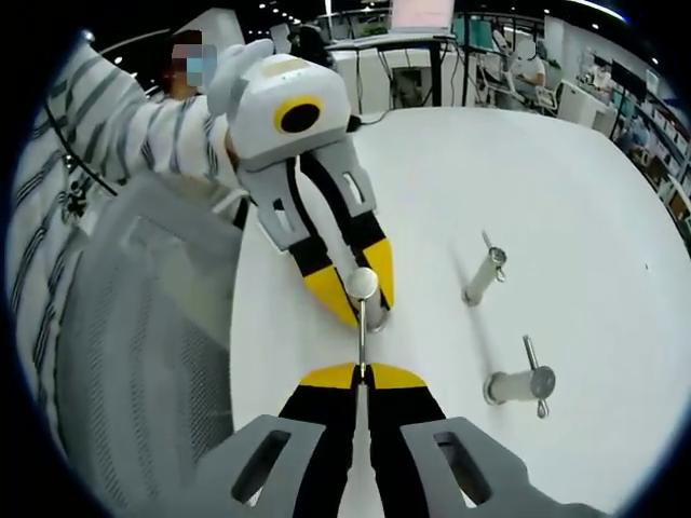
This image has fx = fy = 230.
- shallower of pixel (243, 99) and pixel (298, 423): pixel (298, 423)
- pixel (371, 322) observed depth: 15.7 centimetres
- pixel (298, 423) / pixel (243, 99) distance: 13.5 centimetres
- depth order pixel (229, 421) vs pixel (424, 81) - farther: pixel (424, 81)
- depth of pixel (339, 209): 15.9 centimetres
- pixel (272, 194) depth value: 13.7 centimetres
- 3D distance between pixel (229, 421) and pixel (371, 322): 18.6 centimetres
